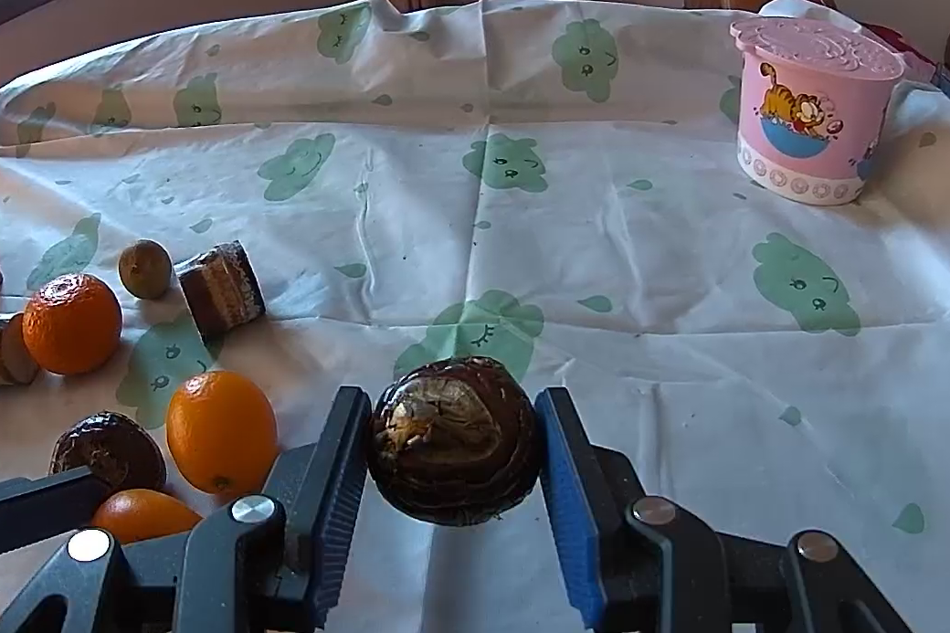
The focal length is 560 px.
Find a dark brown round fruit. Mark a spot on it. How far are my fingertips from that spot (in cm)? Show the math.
Where the fingertips would meet: pixel (452, 411), depth ≈ 12.9 cm
Dark brown round fruit: pixel (453, 449), depth ≈ 10.0 cm
Forward = object depth − fingertip depth = 10.0 − 12.9 = -2.9 cm
Right of the fingertips ≈ 0.0 cm
Down from the fingertips ≈ -0.1 cm
Total distance = √(forward² + right² + down²) = √((-2.9)² + 0.0² + (-0.1)²) = 2.9 cm
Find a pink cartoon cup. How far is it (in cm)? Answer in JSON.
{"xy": [818, 82], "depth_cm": 22.3}
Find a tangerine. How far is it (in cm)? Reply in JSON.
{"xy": [73, 318], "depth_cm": 18.7}
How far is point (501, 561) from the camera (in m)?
0.14
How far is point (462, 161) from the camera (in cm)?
31.3
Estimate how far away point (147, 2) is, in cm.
127.6
